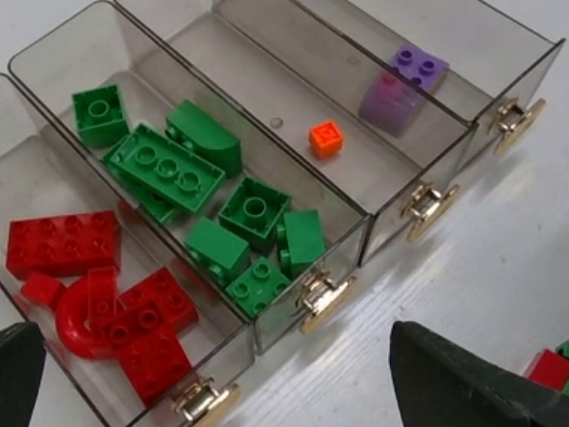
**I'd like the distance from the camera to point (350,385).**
About 31.3cm.

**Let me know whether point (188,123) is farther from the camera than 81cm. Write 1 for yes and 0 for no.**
0

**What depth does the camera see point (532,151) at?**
39.0cm, roughly.

